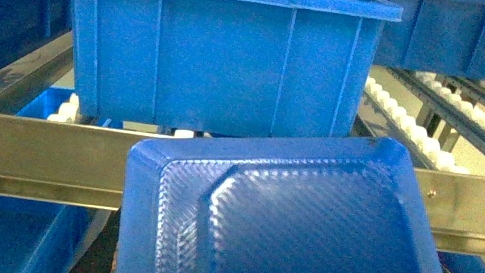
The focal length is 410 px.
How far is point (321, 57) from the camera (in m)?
0.415
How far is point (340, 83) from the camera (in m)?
0.427
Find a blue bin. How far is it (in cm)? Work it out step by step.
Pixel: (179, 36)
Opposite edges: (74, 32), (371, 59)
Span in pixels = sqrt((371 - 74)^2 + (59 - 32)^2) = 298 px
Physical span: about 30.8 cm
Distance = focal length * physical span / span in pixels = 410 * 30.8 / 298 = 42.4 cm
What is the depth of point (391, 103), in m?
0.649
